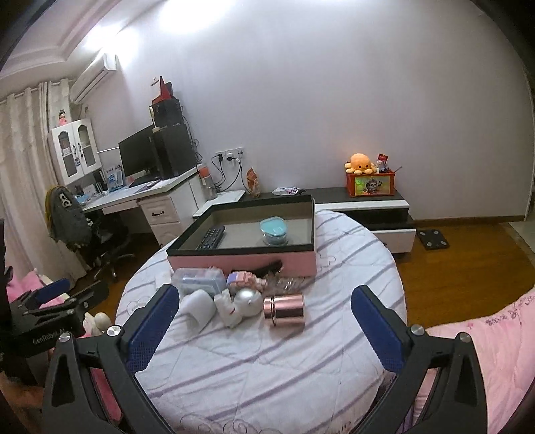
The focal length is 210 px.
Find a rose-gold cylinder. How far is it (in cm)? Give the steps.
Position in the image: (281, 309)
Endpoints: (263, 311), (303, 309)
Apparent size = √((303 − 263)² + (311 − 309)²) = 40 px
Real size ≈ 5.1 cm
Depth = focal length × real size / apparent size = 210 × 5.1 / 40 = 26.8 cm
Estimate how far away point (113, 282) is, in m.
1.577
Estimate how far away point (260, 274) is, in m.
0.334
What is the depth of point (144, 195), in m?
1.228
